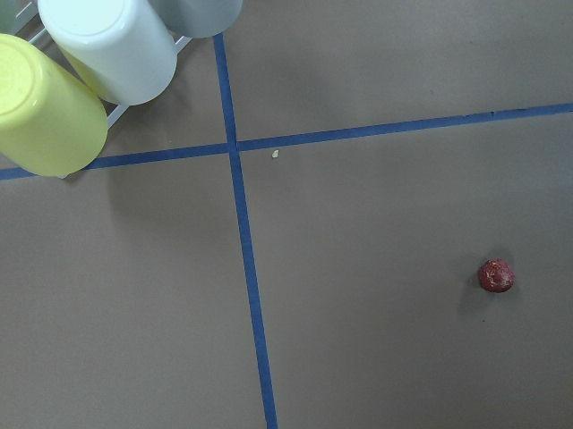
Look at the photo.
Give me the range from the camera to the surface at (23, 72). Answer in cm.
23.1
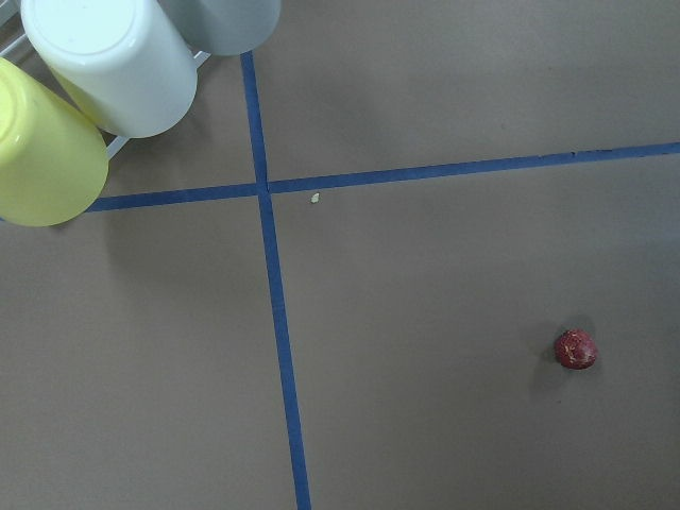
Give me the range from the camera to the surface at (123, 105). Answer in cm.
26.0
